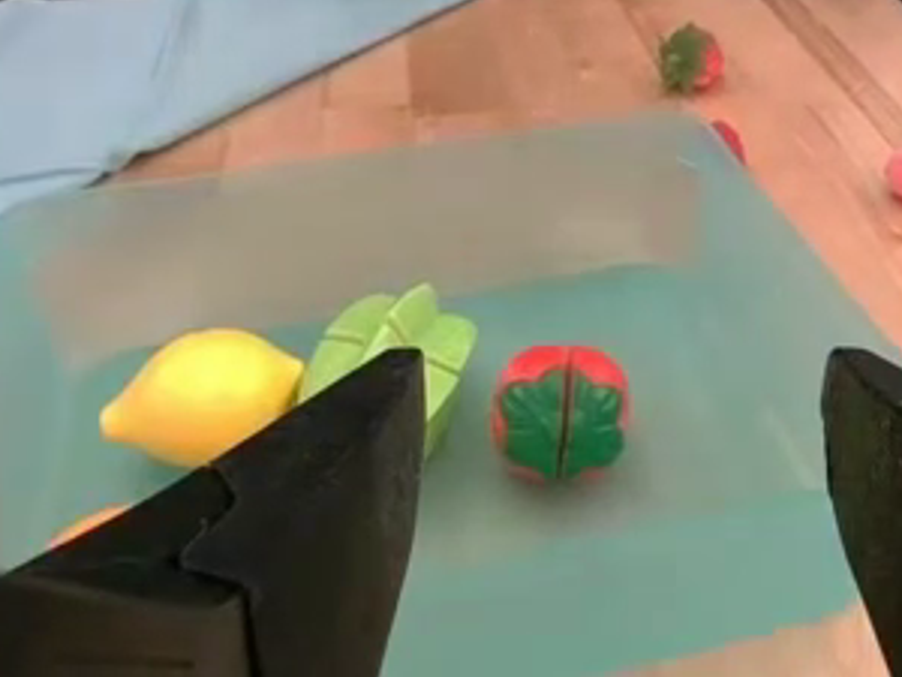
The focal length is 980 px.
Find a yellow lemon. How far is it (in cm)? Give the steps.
Pixel: (214, 383)
Opposite edges: (128, 444), (273, 347)
Span in pixels = √((273 - 128)² + (444 - 347)²) = 174 px
Actual span ≈ 5.2 cm
Depth = focal length × actual span / span in pixels = 980 × 5.2 / 174 = 29.3 cm
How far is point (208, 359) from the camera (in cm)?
30.2
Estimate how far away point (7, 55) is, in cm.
56.3
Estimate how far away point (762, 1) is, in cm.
63.9
